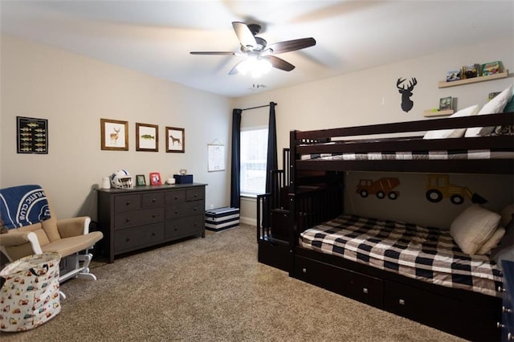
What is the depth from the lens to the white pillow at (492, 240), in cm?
195.2
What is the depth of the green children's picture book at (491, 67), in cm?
258.8
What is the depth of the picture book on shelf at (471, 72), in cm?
269.9
